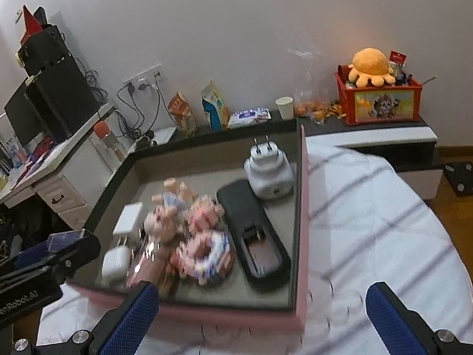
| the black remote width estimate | 0.042m |
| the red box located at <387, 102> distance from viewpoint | 0.797m |
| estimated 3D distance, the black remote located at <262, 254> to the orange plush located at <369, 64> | 0.877m |
